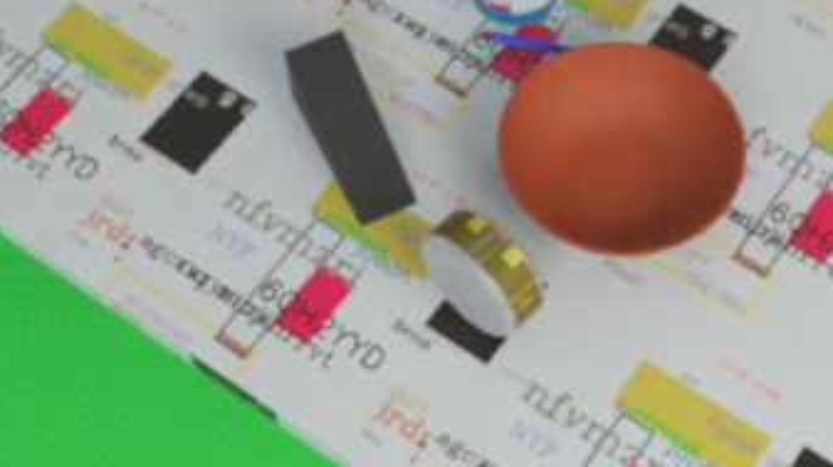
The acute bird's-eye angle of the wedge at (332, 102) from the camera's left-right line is 65°.
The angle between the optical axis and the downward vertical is 28°.
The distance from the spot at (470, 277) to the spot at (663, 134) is 208 mm.
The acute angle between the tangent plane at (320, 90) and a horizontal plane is 26°.
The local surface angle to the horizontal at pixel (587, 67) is 60°.
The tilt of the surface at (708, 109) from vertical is 31°.
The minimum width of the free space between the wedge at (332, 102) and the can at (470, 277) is 53 mm.
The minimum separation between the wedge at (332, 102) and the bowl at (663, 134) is 70 mm.
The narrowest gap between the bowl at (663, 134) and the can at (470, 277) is 31 mm.
